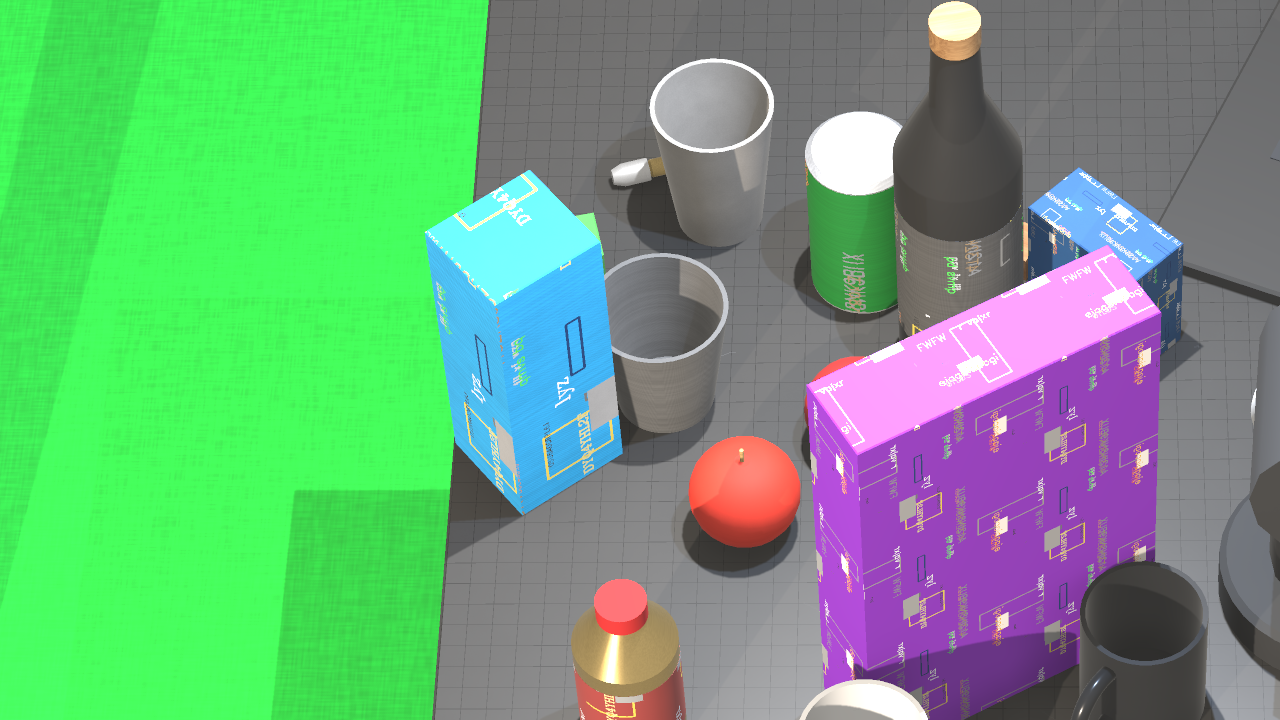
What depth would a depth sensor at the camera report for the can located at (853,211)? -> 10.3 ft.
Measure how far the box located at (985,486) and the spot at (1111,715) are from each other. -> 0.7 ft.
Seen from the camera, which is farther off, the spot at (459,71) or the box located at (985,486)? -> The spot at (459,71).
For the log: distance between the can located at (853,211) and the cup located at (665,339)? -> 0.5 ft.
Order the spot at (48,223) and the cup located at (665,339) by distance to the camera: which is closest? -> The cup located at (665,339).
